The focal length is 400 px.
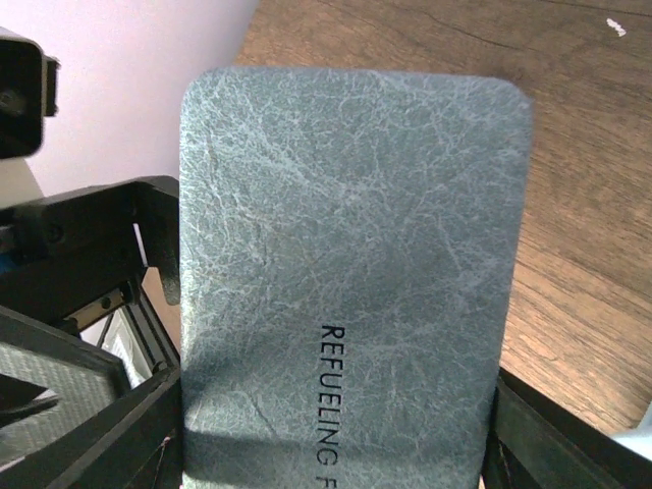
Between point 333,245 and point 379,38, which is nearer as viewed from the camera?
point 333,245

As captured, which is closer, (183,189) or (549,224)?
(183,189)

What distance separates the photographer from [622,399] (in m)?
0.209

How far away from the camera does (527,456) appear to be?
0.238 ft

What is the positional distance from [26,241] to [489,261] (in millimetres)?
168

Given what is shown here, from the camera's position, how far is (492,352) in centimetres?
7.5

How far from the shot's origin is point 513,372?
24.5cm

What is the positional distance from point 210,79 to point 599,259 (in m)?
0.235

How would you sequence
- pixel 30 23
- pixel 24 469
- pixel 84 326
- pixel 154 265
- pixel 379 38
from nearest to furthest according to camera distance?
pixel 24 469 → pixel 84 326 → pixel 154 265 → pixel 379 38 → pixel 30 23

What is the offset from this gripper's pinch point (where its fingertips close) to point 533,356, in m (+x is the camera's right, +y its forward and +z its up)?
(0.125, 0.144, -0.033)

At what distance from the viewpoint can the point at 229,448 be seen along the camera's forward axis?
83 millimetres

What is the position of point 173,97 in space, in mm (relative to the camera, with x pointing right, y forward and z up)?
(-203, 533, 199)

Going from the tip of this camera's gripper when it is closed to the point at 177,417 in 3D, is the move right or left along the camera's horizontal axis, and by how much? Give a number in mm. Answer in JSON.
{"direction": "left", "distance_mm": 34}

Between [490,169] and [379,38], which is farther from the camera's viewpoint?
[379,38]

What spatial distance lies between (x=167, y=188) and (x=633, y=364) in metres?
0.255

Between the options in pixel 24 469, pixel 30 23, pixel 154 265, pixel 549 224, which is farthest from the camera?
pixel 30 23

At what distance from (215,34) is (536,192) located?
1.509 ft

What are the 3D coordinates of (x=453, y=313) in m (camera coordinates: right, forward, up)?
(0.024, 0.074, -0.013)

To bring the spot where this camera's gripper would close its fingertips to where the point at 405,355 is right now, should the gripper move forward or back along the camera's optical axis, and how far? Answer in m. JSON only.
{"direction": "back", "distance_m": 0.019}

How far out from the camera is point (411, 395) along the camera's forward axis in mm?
77

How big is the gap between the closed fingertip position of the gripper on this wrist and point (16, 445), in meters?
0.084

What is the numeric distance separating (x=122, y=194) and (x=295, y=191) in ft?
0.479

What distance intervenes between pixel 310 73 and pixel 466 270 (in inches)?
1.77

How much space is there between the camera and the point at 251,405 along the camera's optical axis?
0.081m

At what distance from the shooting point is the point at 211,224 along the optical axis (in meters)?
0.076

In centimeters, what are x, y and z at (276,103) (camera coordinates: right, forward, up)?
(-0.8, 7.1, 2.5)

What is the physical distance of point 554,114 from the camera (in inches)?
9.69
